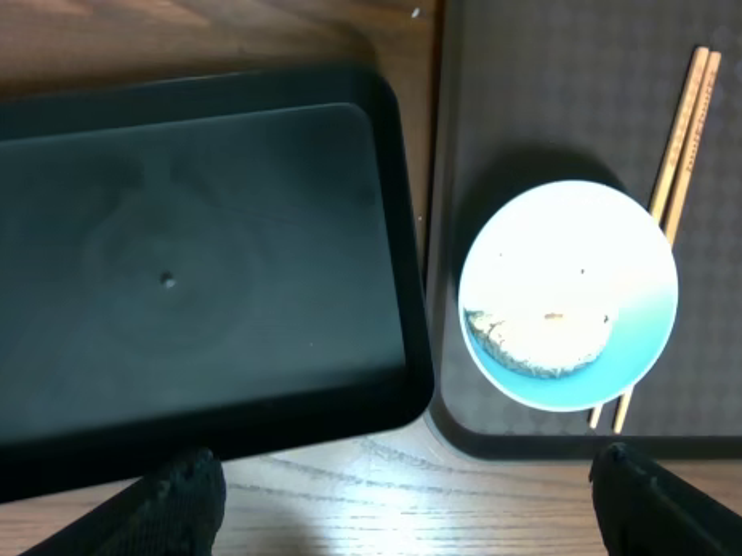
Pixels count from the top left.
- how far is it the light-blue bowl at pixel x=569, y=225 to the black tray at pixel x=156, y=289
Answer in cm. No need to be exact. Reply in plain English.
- Just about 23 centimetres.
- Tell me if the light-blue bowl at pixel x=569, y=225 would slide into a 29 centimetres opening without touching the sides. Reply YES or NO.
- YES
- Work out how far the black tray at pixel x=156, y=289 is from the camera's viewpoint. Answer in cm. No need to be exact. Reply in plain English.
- Maybe 29 centimetres.
